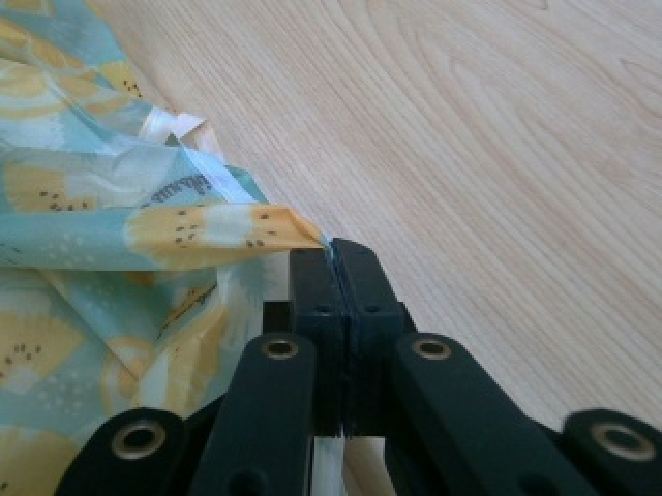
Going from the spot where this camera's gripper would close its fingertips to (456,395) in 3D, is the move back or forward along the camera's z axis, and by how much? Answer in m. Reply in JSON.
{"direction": "back", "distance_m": 0.050}

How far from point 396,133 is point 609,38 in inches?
3.77

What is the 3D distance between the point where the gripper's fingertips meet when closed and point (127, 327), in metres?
0.054

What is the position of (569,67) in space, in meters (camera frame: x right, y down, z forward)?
(0.090, -0.069, 0.179)

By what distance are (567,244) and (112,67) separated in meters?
0.180

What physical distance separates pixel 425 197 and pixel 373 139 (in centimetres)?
3.0

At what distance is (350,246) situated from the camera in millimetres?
104

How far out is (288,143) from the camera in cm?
16.6

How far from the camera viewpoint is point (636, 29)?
0.187 metres

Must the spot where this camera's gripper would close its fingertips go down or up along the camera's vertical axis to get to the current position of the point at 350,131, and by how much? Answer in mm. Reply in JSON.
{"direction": "up", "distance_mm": 52}

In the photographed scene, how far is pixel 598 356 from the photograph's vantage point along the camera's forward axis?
13.1 centimetres

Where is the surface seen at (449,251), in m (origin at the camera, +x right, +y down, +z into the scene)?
(0.037, 0.001, 0.146)

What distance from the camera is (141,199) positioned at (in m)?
0.134

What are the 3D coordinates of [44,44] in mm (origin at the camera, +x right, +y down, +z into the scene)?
(-110, -79, 162)

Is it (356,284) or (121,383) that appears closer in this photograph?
(356,284)

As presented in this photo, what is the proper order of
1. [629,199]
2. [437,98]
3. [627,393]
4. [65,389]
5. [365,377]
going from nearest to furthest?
[365,377]
[65,389]
[627,393]
[629,199]
[437,98]

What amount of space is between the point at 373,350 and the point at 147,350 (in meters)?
0.067

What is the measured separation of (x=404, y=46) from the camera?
0.187m

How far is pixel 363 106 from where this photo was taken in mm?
173

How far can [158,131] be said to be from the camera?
6.16 inches

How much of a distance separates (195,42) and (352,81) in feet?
0.240

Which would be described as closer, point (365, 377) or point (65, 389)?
point (365, 377)

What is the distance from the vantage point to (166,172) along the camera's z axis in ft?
0.440

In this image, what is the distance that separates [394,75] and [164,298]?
0.402ft

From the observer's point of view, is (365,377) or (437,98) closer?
(365,377)

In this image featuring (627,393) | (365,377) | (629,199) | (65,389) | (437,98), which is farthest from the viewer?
(437,98)

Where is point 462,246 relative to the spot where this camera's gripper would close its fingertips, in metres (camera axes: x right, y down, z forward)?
(0.043, -0.009, 0.034)
